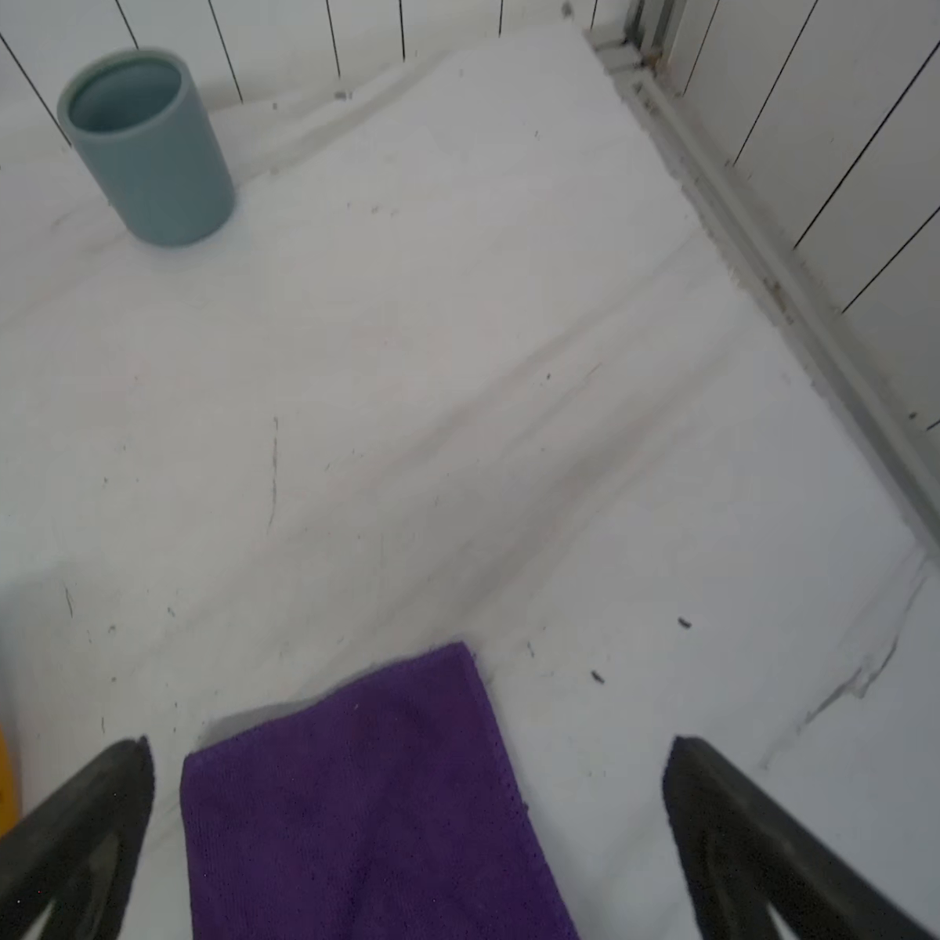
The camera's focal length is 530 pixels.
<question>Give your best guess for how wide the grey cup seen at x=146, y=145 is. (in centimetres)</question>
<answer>Best guess: 7.3 centimetres.</answer>
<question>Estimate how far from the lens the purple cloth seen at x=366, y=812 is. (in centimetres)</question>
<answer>It's 19.7 centimetres away.</answer>
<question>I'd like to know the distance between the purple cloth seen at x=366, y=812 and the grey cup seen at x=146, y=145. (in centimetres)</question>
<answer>About 32.1 centimetres apart.</answer>
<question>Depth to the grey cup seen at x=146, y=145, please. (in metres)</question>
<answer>0.284 metres, roughly.</answer>
